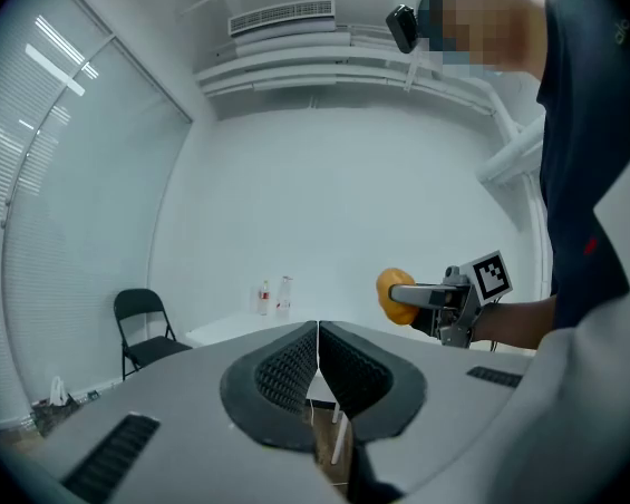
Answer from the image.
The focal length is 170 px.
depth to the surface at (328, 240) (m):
1.22
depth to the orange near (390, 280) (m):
0.26
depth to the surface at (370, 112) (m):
1.32
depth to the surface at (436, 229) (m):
1.13
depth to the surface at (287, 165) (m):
1.33
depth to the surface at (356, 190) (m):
1.24
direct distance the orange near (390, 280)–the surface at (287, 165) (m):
1.38
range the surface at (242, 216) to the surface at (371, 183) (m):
1.10
